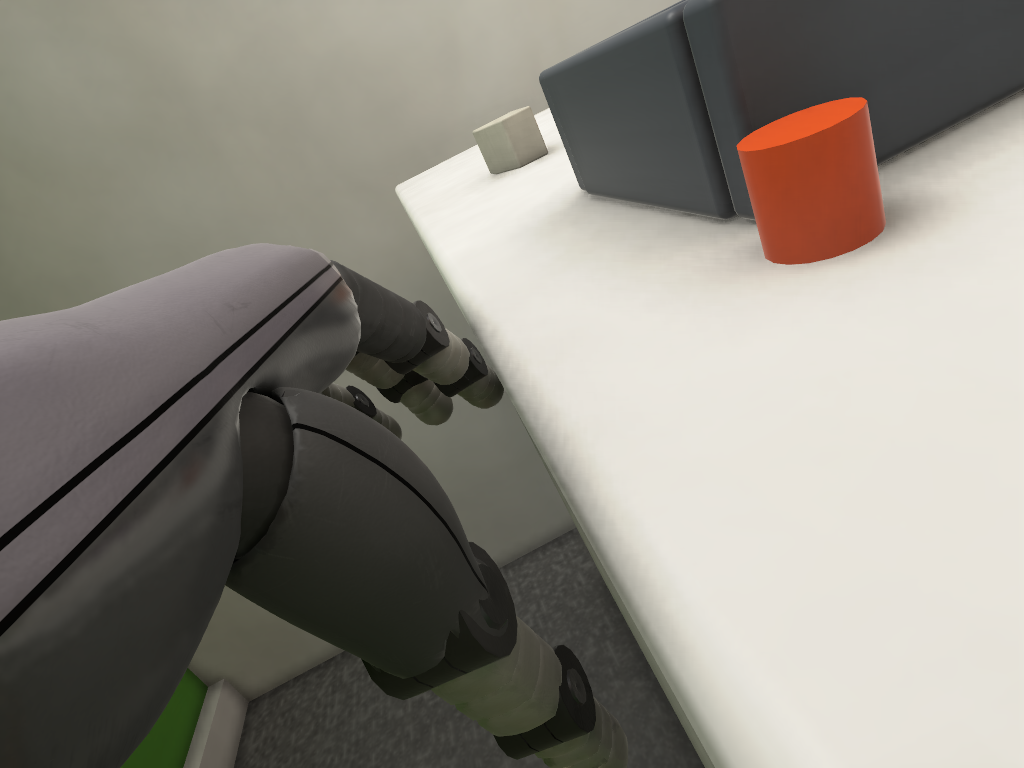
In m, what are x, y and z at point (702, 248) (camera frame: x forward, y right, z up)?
(0.140, 0.046, 0.033)

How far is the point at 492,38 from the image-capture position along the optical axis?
96.1 centimetres

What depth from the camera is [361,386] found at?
112.6cm

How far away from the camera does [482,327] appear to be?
0.553ft

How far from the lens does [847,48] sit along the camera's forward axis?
0.123m

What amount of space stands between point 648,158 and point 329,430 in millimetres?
133

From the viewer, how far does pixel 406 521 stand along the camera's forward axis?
8.2 centimetres

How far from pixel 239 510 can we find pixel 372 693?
1.322 m

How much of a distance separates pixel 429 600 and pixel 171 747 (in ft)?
4.578

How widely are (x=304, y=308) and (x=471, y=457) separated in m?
1.150

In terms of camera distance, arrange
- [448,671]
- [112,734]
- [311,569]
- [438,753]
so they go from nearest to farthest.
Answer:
1. [112,734]
2. [311,569]
3. [448,671]
4. [438,753]

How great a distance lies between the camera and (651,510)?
0.074 m

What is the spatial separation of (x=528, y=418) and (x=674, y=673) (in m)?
0.063

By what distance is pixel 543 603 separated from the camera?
1.210 meters

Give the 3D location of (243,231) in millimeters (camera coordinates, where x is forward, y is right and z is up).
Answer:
(984, -453, 257)

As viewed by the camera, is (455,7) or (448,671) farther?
(455,7)

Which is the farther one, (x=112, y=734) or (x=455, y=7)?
(x=455, y=7)

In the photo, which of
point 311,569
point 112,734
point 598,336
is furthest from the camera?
point 598,336

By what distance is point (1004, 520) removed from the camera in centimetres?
5.3

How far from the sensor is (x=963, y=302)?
82 millimetres

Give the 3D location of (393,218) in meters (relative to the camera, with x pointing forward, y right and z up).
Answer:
(1.029, -0.209, 0.292)

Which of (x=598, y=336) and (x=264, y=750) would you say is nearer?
(x=598, y=336)

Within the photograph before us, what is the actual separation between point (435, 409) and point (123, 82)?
0.987 meters
